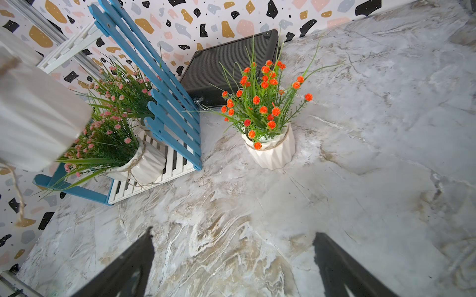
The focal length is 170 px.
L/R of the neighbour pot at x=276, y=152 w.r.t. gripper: right
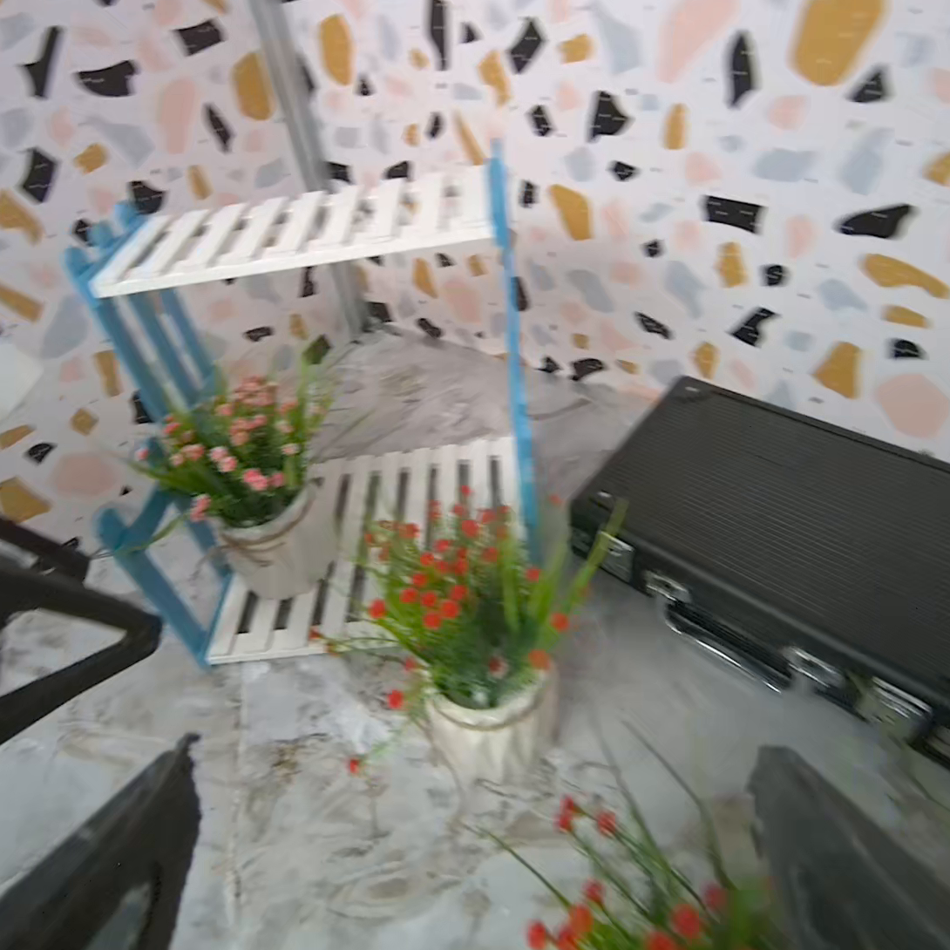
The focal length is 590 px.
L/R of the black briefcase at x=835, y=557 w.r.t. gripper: right
